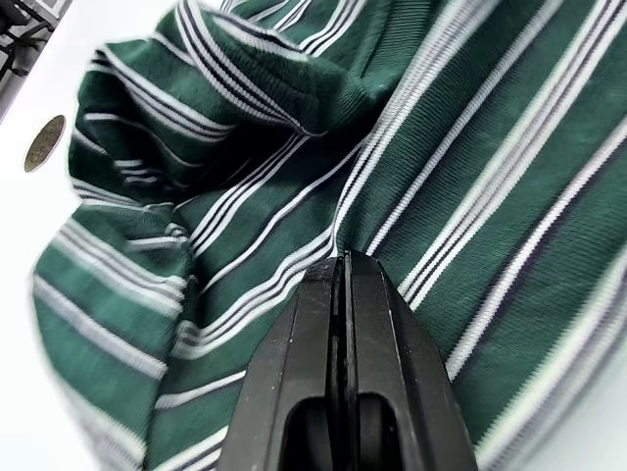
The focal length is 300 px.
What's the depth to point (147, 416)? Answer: 10.4 centimetres
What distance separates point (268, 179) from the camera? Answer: 12.5 centimetres
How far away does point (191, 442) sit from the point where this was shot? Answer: 9.6 centimetres
